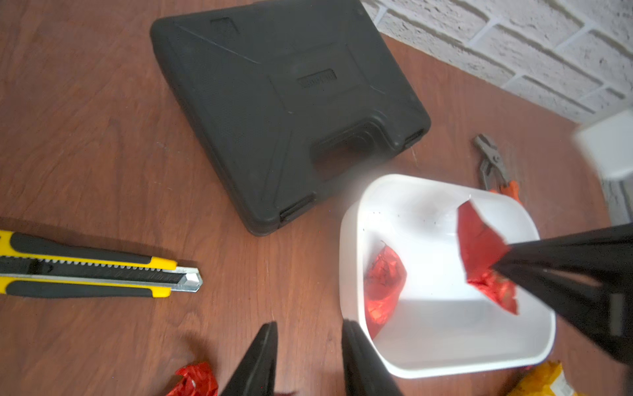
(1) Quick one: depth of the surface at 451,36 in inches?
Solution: Looks like 15.5 inches.
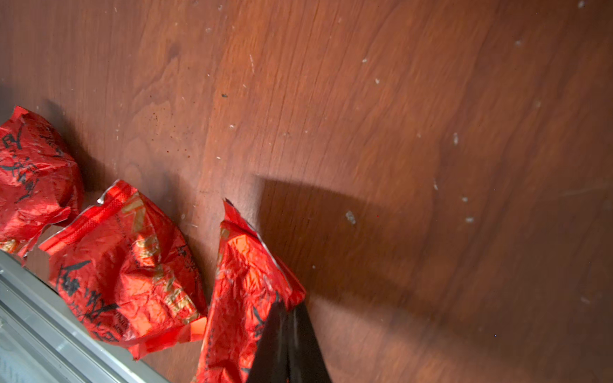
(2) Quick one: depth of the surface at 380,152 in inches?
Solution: Looks like 4.0 inches.
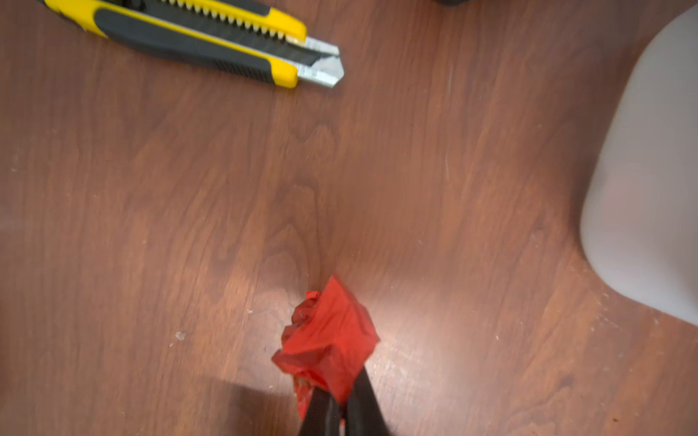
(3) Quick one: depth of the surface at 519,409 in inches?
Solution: Looks like 6.0 inches.
